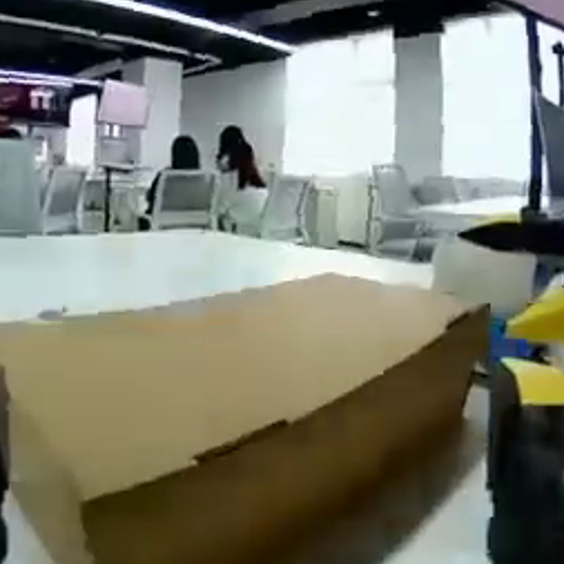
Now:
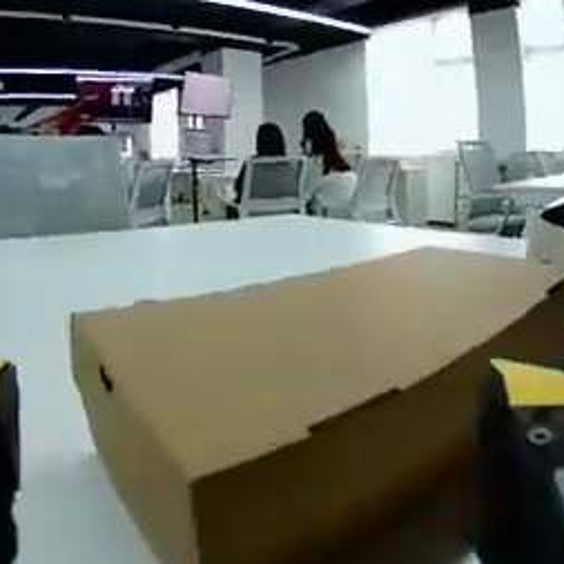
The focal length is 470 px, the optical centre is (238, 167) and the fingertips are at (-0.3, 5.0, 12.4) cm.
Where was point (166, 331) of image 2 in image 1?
[68, 347]
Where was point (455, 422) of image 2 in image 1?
[348, 453]
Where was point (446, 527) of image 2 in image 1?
[338, 552]
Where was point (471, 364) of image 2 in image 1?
[365, 397]
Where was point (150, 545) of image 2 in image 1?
[53, 559]
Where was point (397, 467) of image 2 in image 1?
[286, 497]
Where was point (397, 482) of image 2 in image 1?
[287, 511]
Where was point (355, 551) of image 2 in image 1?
out of view
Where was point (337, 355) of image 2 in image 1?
[239, 381]
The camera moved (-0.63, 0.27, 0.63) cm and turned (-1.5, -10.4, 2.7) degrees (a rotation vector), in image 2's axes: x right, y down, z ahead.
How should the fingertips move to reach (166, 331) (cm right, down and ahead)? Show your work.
In image 1: (68, 347)
Lens distortion: too large to triangulate
Estimated depth ≈ 21.1 cm
Right of the camera ≈ -3.4 cm
Down from the camera ≈ 7.8 cm
From the fingertips = (right, down, depth) − fingertips = (-3.4, 7.8, 21.1) − (-0.3, 5.0, 12.4) = (-3.1, 2.8, 8.7) cm
Is that point where the fingertips would close? no
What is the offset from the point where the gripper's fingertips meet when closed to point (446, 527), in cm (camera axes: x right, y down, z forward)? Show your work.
In image 1: (338, 552)
Lens distortion: too large to triangulate
Estimated depth ≈ 15.5 cm
Right of the camera ≈ 9.8 cm
Down from the camera ≈ 16.9 cm
From the fingertips = (right, down, depth) − fingertips = (9.8, 16.9, 15.5) − (-0.3, 5.0, 12.4) = (10.1, 11.9, 3.1) cm
Is that point where the fingertips would close? no
